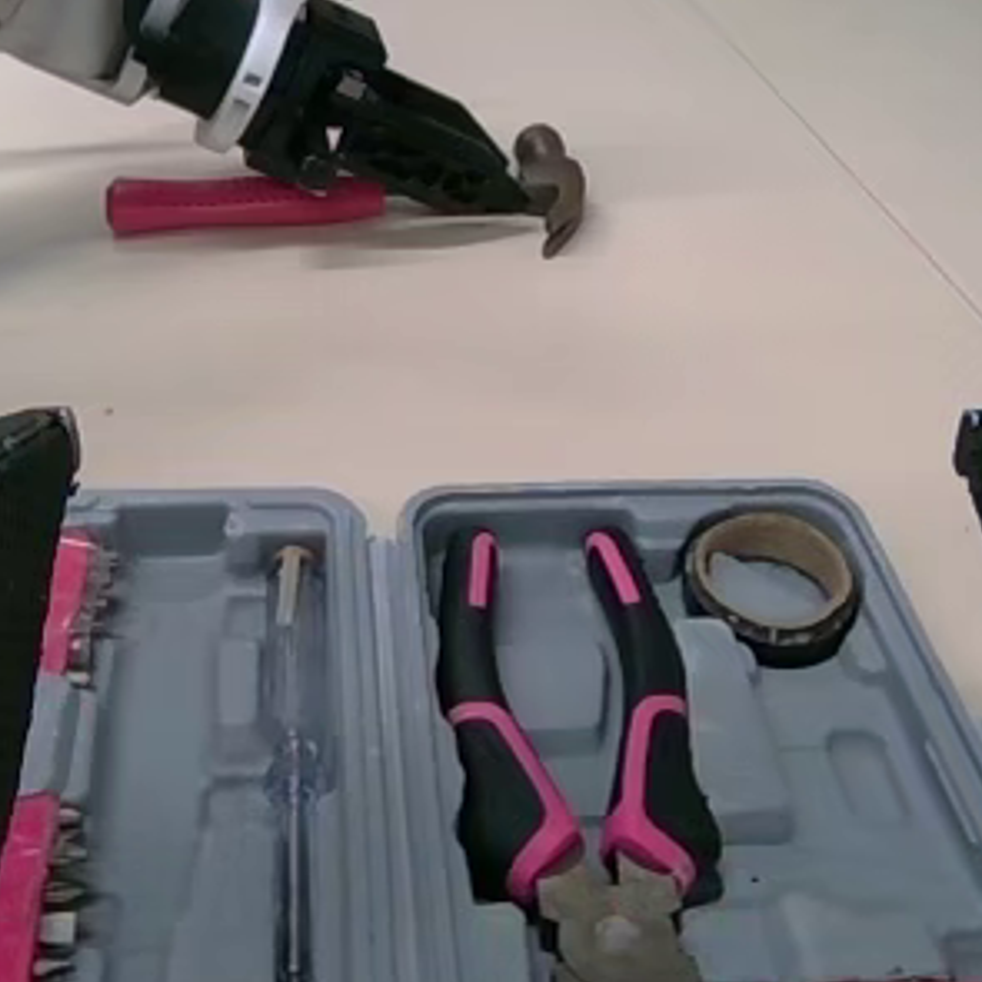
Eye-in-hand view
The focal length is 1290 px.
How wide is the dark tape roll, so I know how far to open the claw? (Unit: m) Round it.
0.04
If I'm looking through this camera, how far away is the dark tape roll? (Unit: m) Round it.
0.32
